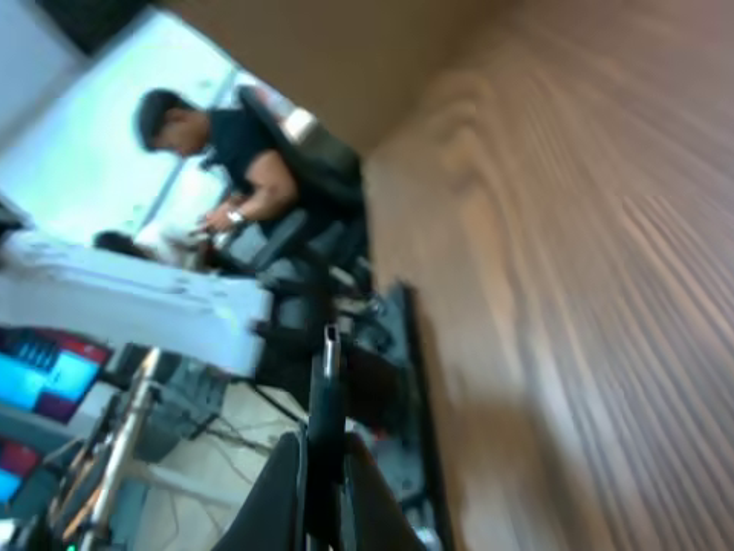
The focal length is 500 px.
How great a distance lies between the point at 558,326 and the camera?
1.226 ft

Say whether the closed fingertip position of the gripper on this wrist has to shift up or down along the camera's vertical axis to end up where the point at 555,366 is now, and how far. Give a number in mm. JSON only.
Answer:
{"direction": "down", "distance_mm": 29}

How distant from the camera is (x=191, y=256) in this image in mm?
2481

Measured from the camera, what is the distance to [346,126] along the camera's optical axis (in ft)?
2.77

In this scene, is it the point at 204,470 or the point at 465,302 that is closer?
the point at 465,302

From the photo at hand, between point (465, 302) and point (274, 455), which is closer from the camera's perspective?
point (274, 455)

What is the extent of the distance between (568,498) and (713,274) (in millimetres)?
156

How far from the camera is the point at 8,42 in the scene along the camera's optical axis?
0.22 meters

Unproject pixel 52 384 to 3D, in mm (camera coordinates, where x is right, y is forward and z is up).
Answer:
(-1026, 1528, -358)

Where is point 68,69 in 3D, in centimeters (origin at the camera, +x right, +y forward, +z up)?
(-14.7, 23.1, 10.2)

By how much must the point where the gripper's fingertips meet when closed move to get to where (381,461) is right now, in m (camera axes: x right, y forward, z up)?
(0.020, 0.314, -0.118)

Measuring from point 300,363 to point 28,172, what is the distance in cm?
292.0

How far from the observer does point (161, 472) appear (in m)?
1.43

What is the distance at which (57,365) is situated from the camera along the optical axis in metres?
1.51

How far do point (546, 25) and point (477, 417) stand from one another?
460 millimetres

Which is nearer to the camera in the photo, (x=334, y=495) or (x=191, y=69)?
(x=334, y=495)

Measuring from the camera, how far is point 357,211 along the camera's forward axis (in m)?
1.57

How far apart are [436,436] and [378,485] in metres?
0.37

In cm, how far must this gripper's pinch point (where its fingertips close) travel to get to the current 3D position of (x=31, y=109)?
26.1

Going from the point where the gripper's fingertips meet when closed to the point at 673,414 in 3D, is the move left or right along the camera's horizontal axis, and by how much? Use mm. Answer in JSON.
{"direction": "right", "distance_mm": 174}

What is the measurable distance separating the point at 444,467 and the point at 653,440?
0.16 m

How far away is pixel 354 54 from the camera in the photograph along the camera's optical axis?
0.76 meters

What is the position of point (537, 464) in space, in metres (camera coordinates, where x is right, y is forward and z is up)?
(0.110, 0.333, -0.123)

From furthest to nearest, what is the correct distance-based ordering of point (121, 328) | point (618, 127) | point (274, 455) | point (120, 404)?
point (120, 404)
point (618, 127)
point (121, 328)
point (274, 455)

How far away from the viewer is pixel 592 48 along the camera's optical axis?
498 millimetres

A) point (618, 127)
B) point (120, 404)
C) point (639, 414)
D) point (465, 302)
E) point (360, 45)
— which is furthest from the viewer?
point (120, 404)

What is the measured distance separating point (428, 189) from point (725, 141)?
337 mm
